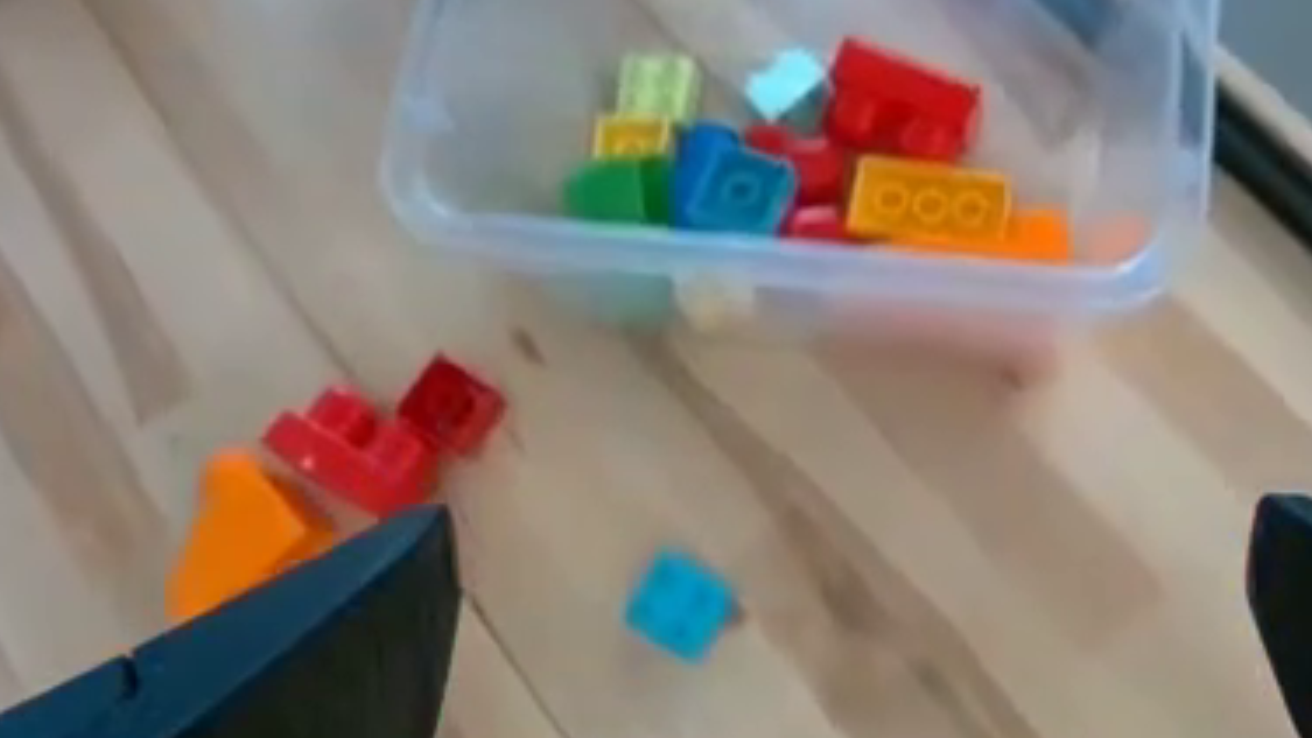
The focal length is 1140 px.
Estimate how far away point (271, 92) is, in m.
0.556
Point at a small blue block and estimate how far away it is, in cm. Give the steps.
Position in the image: (683, 599)
Opposite edges: (658, 646), (705, 568)
Apparent size = sqrt((705 - 658)**2 + (646 - 568)**2) = 91 px
Physical size ~ 3.4 cm
Depth = focal length * physical size / apparent size = 1140 * 3.4 / 91 = 42.6 cm
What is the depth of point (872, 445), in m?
0.470
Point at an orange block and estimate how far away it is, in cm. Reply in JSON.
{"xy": [257, 533], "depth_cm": 45.7}
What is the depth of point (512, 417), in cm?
49.2
